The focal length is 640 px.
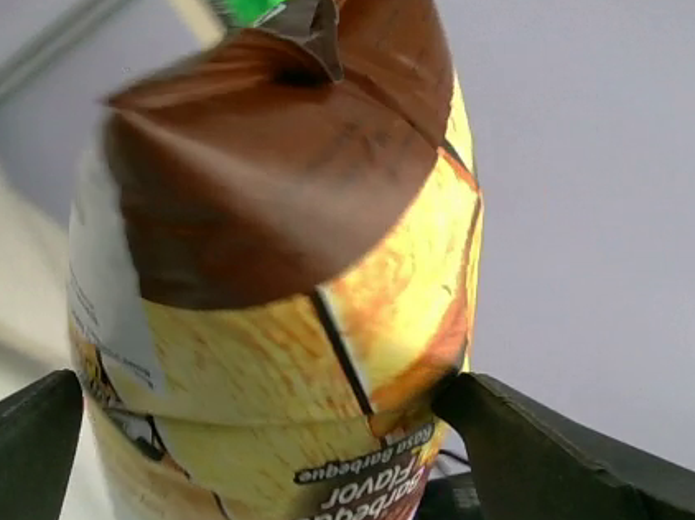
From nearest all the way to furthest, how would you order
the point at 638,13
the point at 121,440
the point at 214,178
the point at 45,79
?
the point at 214,178 → the point at 121,440 → the point at 638,13 → the point at 45,79

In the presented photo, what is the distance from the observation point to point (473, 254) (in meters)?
0.131

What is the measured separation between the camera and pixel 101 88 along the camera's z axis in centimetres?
83.8

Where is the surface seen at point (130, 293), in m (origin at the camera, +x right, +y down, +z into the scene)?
(-0.036, 0.006, 0.105)

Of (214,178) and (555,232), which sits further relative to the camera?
(555,232)

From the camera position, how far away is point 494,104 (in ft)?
2.573

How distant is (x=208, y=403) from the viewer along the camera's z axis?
4.46 inches

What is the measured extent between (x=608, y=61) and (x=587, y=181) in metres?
0.136

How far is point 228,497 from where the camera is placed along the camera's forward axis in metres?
0.129

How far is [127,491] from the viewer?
0.143 m

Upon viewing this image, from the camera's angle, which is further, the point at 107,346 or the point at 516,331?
the point at 516,331

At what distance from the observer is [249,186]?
0.321 feet

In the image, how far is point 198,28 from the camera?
0.398 m

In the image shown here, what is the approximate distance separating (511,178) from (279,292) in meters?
0.722

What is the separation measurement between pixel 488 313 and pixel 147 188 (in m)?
0.730

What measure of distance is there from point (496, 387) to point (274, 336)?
5.6 cm

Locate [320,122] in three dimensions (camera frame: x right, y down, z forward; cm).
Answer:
(-0.5, -2.3, 10.9)

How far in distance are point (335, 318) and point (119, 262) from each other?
37 millimetres

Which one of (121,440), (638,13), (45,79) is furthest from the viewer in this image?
(45,79)

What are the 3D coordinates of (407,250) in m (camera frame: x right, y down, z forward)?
(0.010, -0.001, 0.111)

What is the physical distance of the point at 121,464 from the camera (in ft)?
0.450

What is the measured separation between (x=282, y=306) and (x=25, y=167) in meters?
0.866

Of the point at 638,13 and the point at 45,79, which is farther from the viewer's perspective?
the point at 45,79
